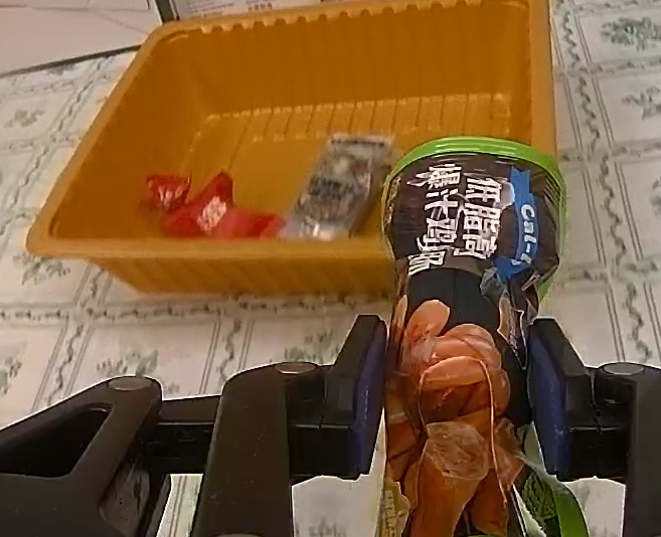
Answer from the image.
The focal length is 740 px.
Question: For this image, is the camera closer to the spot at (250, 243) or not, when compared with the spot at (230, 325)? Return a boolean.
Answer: True

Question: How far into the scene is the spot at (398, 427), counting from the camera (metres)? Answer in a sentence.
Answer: In camera coordinates, the spot at (398, 427) has a depth of 0.124 meters.

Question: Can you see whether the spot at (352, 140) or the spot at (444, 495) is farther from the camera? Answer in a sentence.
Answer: Of the spot at (352, 140) and the spot at (444, 495), the one sitting further away is the spot at (352, 140).

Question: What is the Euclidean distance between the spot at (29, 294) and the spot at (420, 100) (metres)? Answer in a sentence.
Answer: The direct distance between the spot at (29, 294) and the spot at (420, 100) works out to 0.279 meters.

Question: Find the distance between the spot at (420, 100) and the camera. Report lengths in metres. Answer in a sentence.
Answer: In camera coordinates, the spot at (420, 100) has a depth of 0.472 meters.

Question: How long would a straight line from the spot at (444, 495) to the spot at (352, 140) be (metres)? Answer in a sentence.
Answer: The straight-line distance between the spot at (444, 495) and the spot at (352, 140) is 0.333 meters.

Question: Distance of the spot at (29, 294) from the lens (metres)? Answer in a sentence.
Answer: The distance between the lens and the spot at (29, 294) is 0.448 meters.

